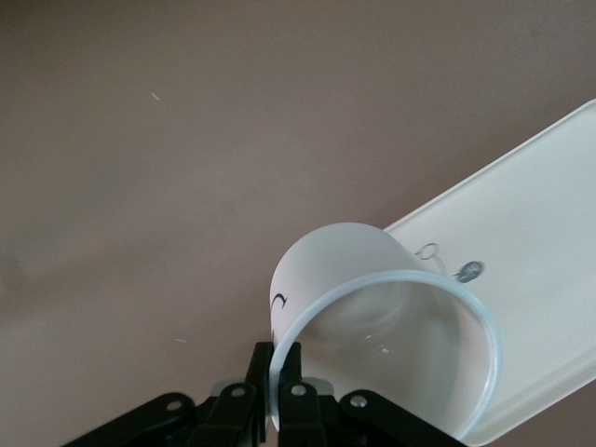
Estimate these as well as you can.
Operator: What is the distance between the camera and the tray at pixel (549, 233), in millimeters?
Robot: I'd estimate 336 millimeters.
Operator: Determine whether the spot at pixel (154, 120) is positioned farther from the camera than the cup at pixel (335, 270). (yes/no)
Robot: Yes
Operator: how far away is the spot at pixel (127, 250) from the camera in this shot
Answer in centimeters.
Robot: That's 34.1 centimeters.
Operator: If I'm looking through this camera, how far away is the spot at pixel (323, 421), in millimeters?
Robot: The depth is 107 millimeters.
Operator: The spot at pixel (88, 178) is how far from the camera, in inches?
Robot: It's about 13.4 inches away.
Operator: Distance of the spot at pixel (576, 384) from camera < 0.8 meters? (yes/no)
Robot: Yes
